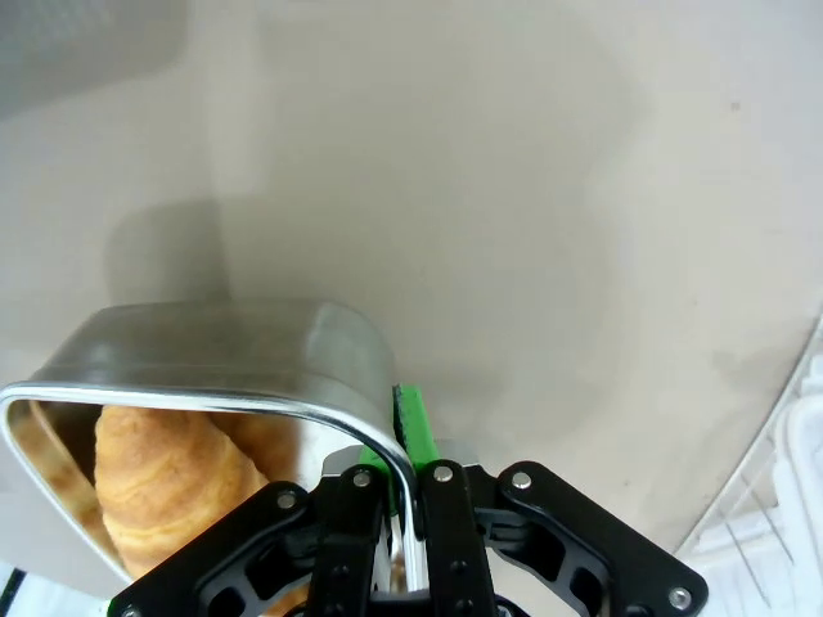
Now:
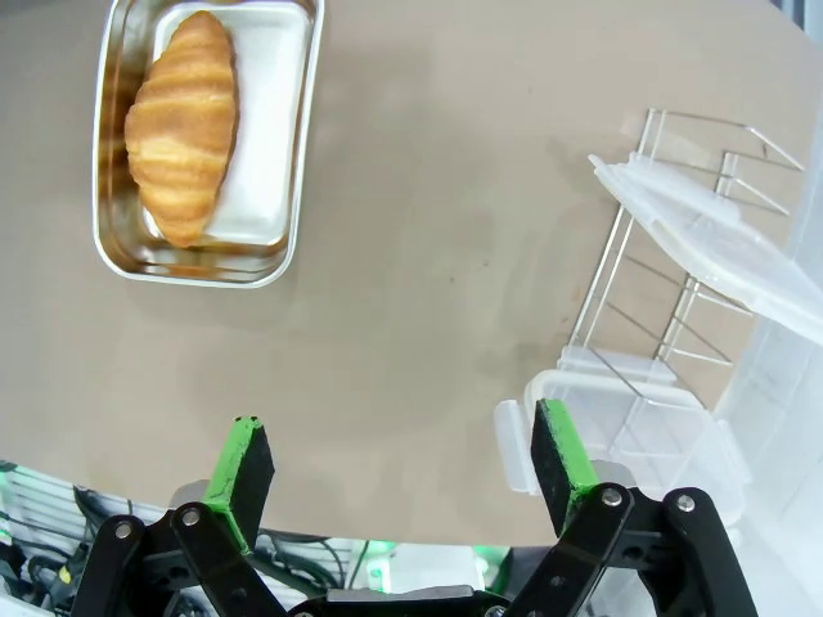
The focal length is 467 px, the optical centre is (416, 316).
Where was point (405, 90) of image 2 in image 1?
[501, 350]
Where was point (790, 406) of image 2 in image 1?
out of view
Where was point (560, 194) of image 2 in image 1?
[714, 407]
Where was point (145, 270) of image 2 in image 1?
hidden
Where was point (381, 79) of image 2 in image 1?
[460, 342]
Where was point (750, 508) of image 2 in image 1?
out of view
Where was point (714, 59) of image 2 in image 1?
out of view
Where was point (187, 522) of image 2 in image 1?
on the gripper
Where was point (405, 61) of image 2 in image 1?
[494, 308]
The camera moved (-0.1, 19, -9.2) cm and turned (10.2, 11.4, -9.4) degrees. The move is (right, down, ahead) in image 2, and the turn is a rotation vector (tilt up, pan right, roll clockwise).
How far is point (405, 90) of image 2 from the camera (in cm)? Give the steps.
Same point in image 1: (501, 350)
Lens distortion: too large to triangulate
Depth by eye ≈ 27.0 cm
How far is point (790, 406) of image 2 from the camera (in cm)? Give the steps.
Same point in image 1: out of view, so can't triangulate
Depth by eye ≈ 96.5 cm
